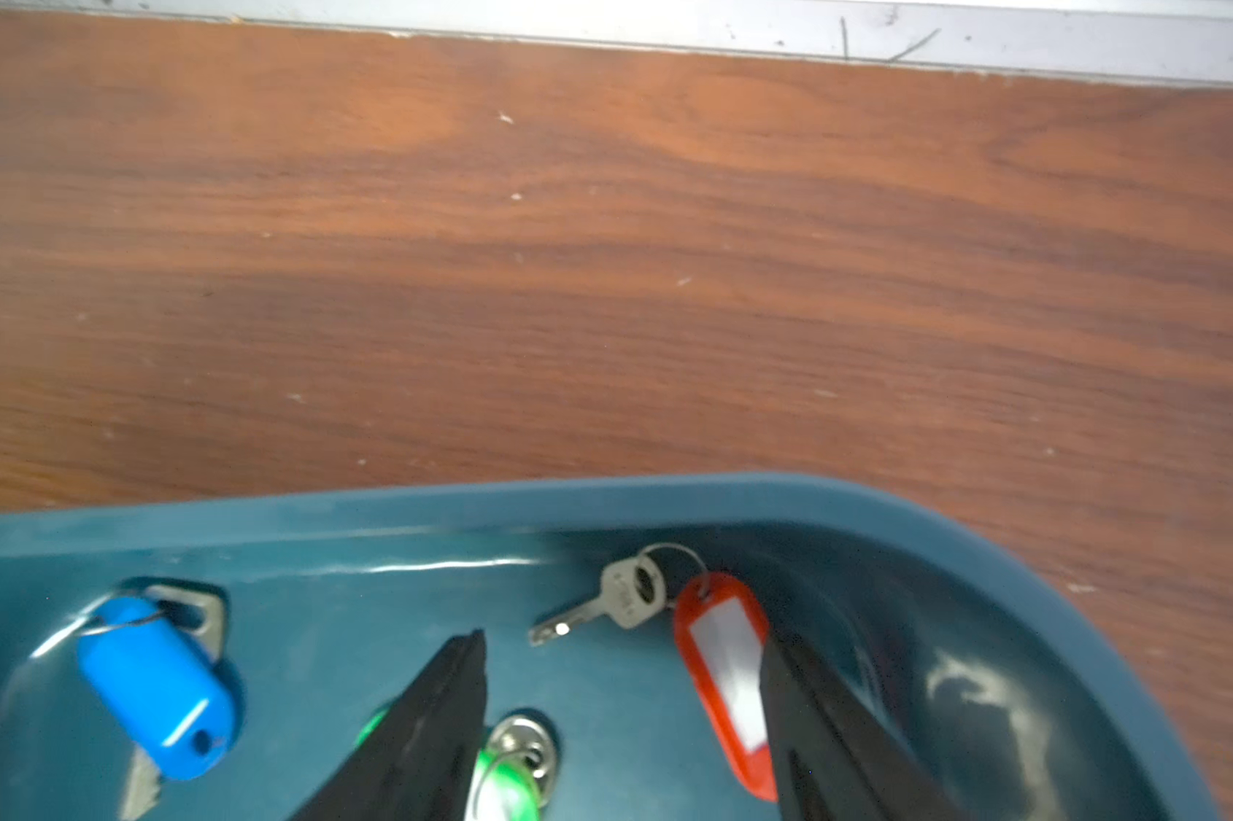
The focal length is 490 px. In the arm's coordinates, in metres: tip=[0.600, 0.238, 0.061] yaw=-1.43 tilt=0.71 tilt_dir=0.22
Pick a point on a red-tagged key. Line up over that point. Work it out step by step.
Red-tagged key: at (719, 622)
Spot straight below the gripper: (609, 630)
Error right in the image ≈ 0.027 m
Error up in the image ≈ 0.003 m
Image right, in the arm's axes = (cos(yaw), sin(yaw)) = (cos(-1.43), sin(-1.43)) = (0.140, -0.990)
Image up, in the arm's axes = (-sin(yaw), cos(yaw)) = (0.990, 0.140)
Move = error right × image right + error up × image up = 0.027 × (0.140, -0.990) + 0.003 × (0.990, 0.140) = (0.007, -0.026) m
New position = tip + move = (0.600, 0.238) + (0.007, -0.026) = (0.607, 0.212) m
Distance to move = √(0.007² + (-0.026)²) = 0.027 m
Lined up before moving (within 0.02 m)? 0.027 ≥ 0.02, so no
